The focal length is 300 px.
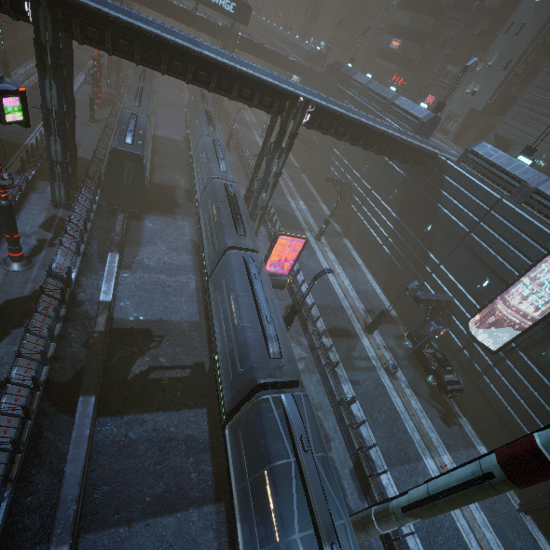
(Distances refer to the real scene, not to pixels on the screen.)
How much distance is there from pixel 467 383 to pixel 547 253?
9945 mm

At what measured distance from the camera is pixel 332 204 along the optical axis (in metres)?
38.3

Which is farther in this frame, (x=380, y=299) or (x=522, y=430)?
(x=380, y=299)

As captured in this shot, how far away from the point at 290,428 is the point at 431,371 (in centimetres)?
1498

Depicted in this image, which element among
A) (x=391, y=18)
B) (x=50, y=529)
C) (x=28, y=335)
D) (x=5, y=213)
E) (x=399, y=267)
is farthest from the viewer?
(x=391, y=18)

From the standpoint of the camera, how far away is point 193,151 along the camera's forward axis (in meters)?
31.0

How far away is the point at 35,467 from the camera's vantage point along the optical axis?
1128cm

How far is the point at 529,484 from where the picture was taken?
646 centimetres

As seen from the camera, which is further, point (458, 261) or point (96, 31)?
point (458, 261)

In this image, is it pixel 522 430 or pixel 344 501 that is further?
pixel 522 430

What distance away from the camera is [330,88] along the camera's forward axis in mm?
41709

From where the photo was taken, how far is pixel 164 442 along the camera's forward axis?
1383 centimetres

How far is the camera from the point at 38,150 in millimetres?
24777

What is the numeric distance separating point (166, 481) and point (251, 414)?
4544 mm

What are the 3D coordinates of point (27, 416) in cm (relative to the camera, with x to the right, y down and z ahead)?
(-949, 543, 1151)

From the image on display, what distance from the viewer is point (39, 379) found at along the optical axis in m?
12.9

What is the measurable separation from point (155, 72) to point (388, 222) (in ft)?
134

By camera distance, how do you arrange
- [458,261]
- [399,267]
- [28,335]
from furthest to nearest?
[399,267] → [458,261] → [28,335]

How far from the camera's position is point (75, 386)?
46.4ft

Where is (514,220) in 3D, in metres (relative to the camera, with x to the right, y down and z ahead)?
(15.45, -3.51, 19.06)

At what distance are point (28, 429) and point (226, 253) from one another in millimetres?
11136

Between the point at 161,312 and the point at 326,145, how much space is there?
107 ft

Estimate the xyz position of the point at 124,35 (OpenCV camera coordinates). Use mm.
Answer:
(-7624, -12105, 15553)
